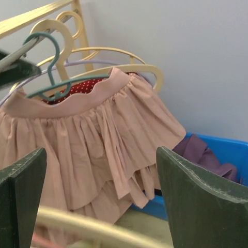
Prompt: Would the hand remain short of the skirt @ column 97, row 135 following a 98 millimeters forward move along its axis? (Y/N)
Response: Y

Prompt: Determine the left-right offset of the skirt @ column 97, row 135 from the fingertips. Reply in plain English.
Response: 10 millimeters left, roughly.

